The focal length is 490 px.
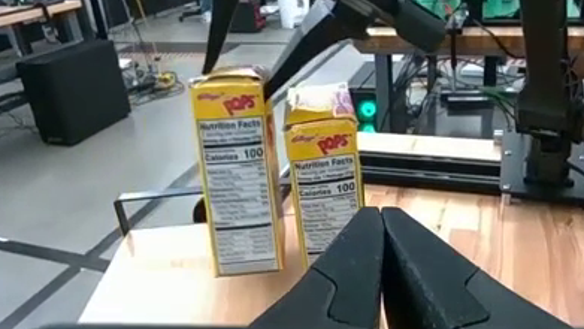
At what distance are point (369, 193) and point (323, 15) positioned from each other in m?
0.466

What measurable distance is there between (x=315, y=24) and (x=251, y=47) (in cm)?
507.4

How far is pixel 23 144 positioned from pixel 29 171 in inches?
20.92

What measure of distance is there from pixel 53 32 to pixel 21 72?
77.3 cm

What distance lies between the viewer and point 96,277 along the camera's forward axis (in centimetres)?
206.9

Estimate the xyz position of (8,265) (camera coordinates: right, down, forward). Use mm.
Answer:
(-1218, 433, 2227)

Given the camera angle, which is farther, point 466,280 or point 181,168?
point 181,168

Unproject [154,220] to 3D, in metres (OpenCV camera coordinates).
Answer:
(-0.644, 0.263, 2.383)

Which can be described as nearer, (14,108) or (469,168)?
(469,168)

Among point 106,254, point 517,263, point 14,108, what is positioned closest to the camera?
point 517,263

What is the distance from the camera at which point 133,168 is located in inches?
116.97

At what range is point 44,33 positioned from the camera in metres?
3.958

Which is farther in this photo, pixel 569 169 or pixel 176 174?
pixel 176 174

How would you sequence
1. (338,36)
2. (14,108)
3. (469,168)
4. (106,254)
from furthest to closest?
1. (14,108)
2. (106,254)
3. (469,168)
4. (338,36)

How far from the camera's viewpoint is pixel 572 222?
0.585 meters

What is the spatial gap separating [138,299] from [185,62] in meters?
4.747

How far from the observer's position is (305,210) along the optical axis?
0.975 ft

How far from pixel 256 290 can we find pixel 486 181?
0.449 metres

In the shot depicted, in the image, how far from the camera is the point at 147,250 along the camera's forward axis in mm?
393

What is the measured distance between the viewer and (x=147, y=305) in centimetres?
33.6

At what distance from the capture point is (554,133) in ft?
1.927

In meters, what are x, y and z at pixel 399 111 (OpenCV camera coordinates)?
(0.478, -0.235, 2.100)

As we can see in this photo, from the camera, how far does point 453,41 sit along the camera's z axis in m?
1.579
